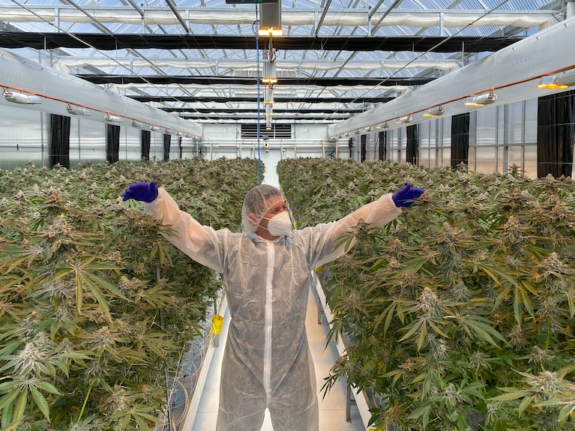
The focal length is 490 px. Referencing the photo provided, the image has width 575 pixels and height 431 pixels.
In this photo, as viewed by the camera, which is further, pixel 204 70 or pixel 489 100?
pixel 204 70

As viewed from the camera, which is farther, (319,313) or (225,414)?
(319,313)

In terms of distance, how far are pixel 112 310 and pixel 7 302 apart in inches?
14.7

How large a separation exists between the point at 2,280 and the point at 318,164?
6833mm

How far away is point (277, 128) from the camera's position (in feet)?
113

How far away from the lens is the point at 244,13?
889 centimetres

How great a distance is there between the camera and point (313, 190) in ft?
18.3

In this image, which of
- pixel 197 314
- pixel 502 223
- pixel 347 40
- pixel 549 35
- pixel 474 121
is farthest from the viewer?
pixel 474 121

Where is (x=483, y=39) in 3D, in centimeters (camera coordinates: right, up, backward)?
(365, 328, -898)

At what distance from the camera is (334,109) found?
24758 millimetres

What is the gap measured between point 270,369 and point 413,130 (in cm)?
1845

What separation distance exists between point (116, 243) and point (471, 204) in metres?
1.55

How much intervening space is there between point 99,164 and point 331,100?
35.5 feet

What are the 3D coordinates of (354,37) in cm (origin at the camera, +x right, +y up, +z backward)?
(118, 314, -856)

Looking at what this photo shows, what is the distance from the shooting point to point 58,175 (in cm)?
642

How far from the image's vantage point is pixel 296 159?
594 inches

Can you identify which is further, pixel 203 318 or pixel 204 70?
pixel 204 70

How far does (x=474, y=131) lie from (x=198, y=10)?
8735 mm

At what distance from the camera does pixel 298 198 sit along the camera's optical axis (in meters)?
7.03

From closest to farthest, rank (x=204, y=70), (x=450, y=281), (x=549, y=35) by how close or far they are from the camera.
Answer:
(x=450, y=281), (x=549, y=35), (x=204, y=70)

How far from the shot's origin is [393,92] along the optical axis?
2016cm

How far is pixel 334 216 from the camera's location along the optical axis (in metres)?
3.21

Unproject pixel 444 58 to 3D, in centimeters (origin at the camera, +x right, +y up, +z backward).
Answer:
(453, 453, -1390)
